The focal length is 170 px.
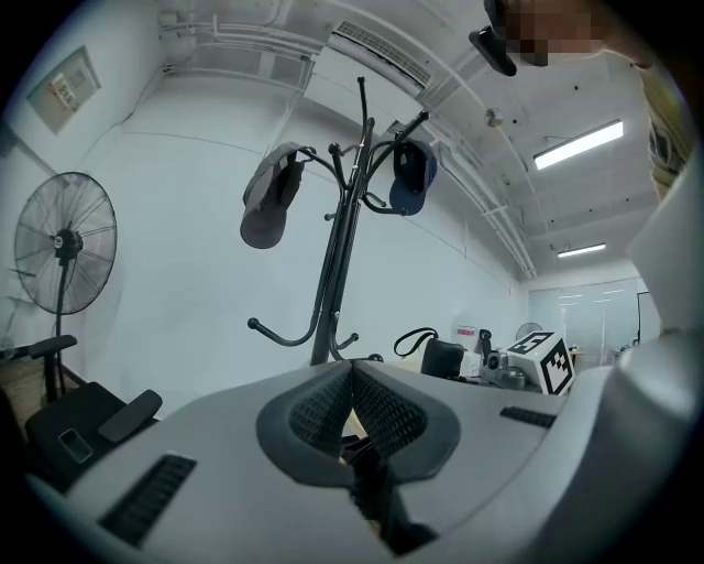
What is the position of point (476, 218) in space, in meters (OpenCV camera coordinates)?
(2.177, -1.057, 2.401)

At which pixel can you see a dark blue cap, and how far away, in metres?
(411, 177), 0.485 metres

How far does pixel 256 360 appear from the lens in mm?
932

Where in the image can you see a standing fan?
(62, 248)

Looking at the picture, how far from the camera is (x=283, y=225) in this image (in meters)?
0.390

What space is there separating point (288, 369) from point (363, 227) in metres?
1.236

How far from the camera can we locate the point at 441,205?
6.415 ft

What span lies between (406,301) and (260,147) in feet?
6.116

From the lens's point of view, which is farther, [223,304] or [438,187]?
[438,187]

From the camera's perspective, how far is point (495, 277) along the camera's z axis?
2525mm

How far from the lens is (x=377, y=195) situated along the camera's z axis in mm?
1493

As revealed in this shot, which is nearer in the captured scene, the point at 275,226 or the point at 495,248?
the point at 275,226

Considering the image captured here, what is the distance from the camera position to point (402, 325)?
1.442m

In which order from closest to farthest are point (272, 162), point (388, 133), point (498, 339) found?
point (272, 162) < point (388, 133) < point (498, 339)

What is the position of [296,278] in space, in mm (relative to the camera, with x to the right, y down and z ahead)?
(-375, -9, 1101)

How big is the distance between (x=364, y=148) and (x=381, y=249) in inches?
41.80

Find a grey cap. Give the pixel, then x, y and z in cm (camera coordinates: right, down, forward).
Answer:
(271, 203), at (-21.0, -19.9, 38.9)

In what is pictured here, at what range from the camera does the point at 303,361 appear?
1056mm

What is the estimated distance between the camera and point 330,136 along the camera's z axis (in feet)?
4.498

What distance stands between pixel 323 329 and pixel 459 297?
2143mm
